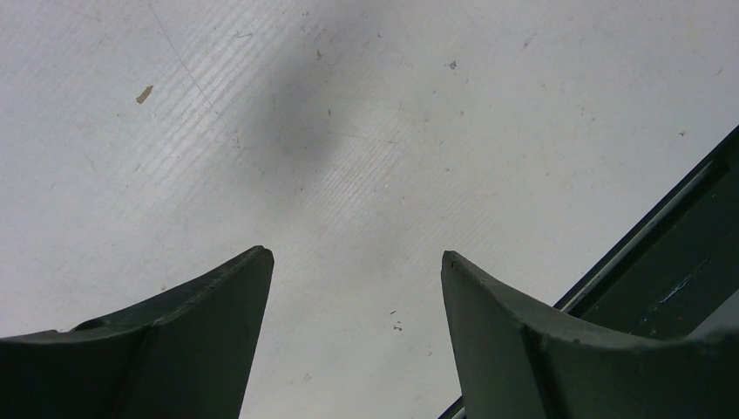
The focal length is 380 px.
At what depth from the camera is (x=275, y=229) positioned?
0.255 m

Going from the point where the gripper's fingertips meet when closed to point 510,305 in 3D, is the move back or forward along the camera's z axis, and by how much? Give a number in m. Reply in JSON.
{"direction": "back", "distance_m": 0.062}

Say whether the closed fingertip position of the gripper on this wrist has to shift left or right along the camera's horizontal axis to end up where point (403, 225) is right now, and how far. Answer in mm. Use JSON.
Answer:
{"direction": "right", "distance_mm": 32}

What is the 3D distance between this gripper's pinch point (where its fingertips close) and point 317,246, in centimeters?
12.1

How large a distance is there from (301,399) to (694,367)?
0.319 m

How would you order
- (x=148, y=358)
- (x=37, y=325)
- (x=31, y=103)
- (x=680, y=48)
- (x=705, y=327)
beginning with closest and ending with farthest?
(x=148, y=358)
(x=31, y=103)
(x=37, y=325)
(x=680, y=48)
(x=705, y=327)

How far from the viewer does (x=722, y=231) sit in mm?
352

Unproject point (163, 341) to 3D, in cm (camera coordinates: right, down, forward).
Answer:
(-4.0, 2.5, 7.3)

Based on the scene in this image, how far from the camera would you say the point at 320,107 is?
23.4 cm

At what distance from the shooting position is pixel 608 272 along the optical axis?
0.342 m

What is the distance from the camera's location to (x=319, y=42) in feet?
0.725

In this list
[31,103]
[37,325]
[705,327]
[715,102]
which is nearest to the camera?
[31,103]

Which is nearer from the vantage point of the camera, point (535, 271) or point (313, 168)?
point (313, 168)

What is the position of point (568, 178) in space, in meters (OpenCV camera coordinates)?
(0.158, -0.028, 0.295)

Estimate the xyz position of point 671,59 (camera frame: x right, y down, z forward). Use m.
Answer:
(0.227, -0.115, 0.278)

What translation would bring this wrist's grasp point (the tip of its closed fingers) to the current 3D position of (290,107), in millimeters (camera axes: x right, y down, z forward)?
(-42, -82, 81)

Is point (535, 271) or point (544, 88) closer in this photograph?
point (544, 88)

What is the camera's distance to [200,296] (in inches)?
3.62

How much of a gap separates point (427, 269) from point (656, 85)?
223 millimetres

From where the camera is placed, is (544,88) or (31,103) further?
(544,88)

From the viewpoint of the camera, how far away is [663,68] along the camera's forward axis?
0.916 ft

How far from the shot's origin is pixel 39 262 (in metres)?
0.228

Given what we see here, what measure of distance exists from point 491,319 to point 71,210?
24.6cm

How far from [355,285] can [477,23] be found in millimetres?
198

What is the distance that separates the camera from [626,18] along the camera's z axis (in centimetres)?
25.9

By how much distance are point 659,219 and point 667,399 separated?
1.217ft

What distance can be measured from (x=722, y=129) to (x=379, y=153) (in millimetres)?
297
